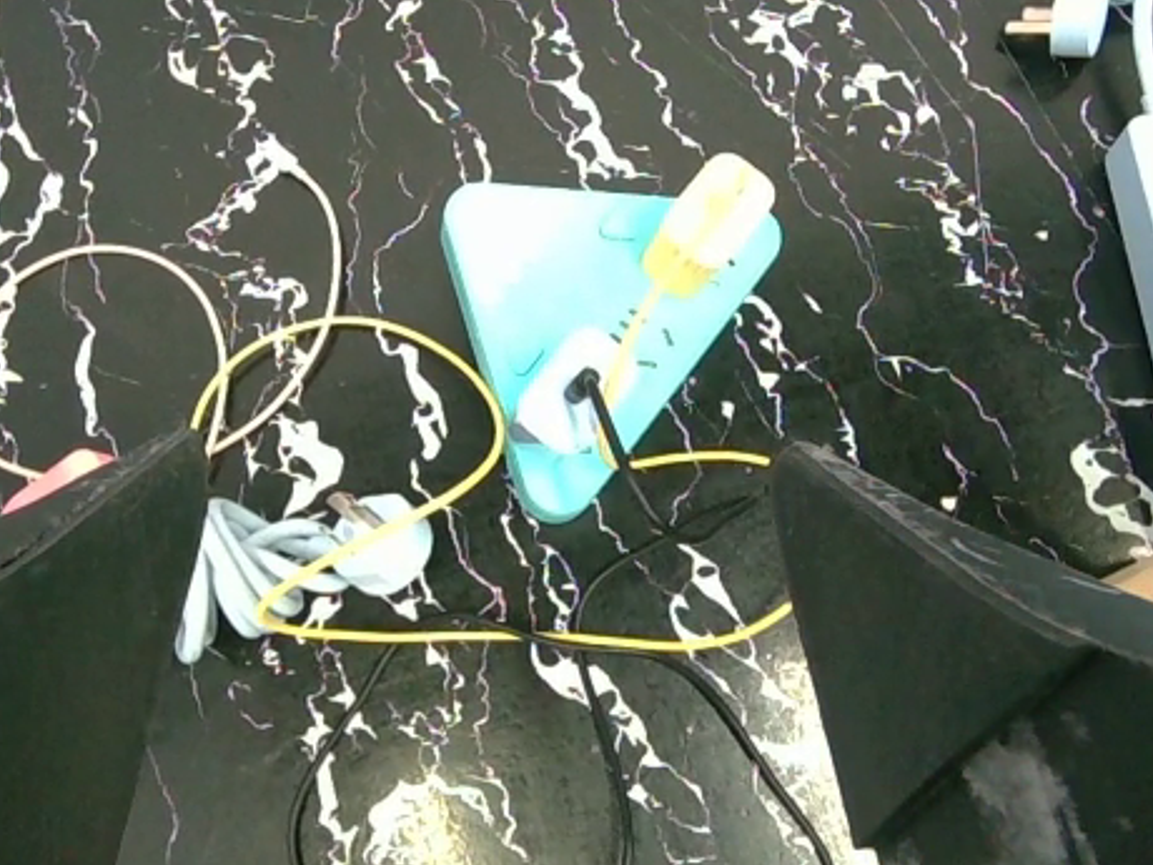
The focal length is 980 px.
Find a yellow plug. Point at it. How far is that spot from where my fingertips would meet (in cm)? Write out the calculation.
Where the fingertips would meet: at (489, 460), depth: about 14.9 cm
Yellow plug: at (730, 196), depth: about 34.3 cm
Forward = object depth - fingertip depth = 34.3 - 14.9 = 19.4 cm
Right of the fingertips: about 8.2 cm
Down from the fingertips: about -6.7 cm
Total distance = sqrt(forward^2 + right^2 + down^2) = sqrt(19.4^2 + 8.2^2 + (-6.7)^2) = 22.1 cm
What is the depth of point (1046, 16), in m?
0.429
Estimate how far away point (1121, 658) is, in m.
0.069
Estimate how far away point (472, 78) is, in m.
0.471
